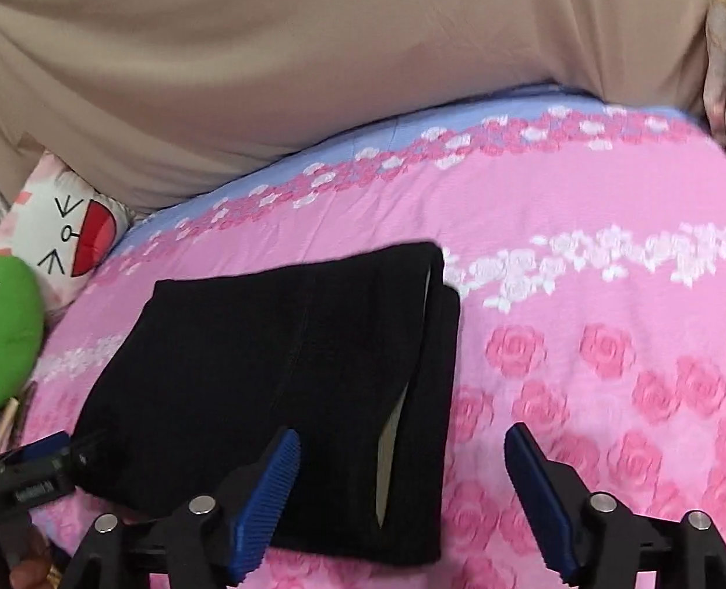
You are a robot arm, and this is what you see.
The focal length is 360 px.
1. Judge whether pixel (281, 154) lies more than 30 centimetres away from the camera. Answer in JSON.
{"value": true}
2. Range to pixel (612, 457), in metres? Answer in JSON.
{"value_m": 0.127}
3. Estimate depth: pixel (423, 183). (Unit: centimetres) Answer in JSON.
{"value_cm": 38.3}
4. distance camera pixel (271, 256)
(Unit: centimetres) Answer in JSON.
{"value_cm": 38.5}
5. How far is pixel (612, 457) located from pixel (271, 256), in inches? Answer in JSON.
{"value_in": 14.1}
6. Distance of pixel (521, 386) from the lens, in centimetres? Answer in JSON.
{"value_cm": 17.5}
